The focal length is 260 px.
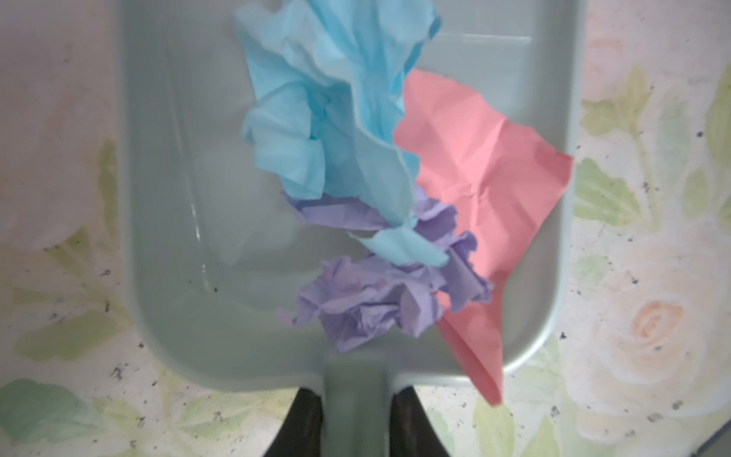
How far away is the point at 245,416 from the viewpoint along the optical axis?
0.129 meters

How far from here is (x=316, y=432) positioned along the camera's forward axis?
6.7 centimetres

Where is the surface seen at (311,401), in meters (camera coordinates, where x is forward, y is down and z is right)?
(0.073, 0.048, -0.013)

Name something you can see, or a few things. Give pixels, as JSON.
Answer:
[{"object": "dustpan", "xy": [198, 198]}]

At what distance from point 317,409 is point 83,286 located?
127 mm

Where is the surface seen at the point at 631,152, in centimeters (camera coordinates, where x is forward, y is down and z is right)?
(13.1, -3.2, 14.0)

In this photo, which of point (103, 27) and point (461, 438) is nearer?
point (103, 27)

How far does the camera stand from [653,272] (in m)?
0.137

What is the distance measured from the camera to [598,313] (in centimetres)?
13.7

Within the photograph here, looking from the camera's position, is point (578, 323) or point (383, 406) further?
point (578, 323)

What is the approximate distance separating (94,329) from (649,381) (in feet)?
0.950

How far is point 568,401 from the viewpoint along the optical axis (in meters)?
0.141

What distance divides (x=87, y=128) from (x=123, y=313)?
0.263 ft

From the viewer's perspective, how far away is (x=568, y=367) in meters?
0.139

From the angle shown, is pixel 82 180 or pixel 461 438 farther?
pixel 461 438

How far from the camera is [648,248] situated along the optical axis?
13.6cm

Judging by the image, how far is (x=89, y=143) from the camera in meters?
0.114

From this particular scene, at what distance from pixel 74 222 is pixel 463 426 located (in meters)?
0.213
